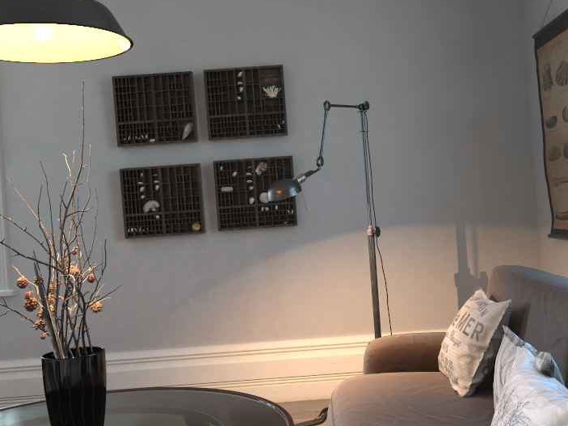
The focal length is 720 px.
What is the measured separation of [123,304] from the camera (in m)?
4.32

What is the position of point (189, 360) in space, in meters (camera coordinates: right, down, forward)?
(-0.56, 0.87, 4.29)

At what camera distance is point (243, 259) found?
4.30 m

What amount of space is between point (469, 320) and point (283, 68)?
2155 millimetres

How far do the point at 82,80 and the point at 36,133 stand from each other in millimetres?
416

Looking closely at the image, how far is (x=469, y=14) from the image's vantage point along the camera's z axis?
4237 millimetres

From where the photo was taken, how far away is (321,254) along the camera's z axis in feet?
14.0

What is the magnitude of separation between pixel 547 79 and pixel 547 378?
245 centimetres

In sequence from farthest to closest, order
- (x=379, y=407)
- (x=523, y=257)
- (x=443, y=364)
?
(x=523, y=257) → (x=443, y=364) → (x=379, y=407)

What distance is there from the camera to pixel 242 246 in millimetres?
4297

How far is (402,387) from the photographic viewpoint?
266cm

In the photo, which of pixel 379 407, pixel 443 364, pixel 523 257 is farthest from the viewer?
pixel 523 257

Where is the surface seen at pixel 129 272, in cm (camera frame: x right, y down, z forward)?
(-92, 36, 432)

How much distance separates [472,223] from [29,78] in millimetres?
2781

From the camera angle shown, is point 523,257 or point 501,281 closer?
point 501,281

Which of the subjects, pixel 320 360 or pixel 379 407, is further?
pixel 320 360

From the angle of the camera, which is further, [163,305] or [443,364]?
[163,305]

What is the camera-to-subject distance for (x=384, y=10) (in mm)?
4256

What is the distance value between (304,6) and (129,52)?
108cm

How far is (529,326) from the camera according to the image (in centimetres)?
243

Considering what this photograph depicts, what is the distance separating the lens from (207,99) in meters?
4.22

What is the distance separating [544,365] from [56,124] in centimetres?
339

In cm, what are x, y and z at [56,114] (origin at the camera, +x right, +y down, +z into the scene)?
(-135, -59, 433)
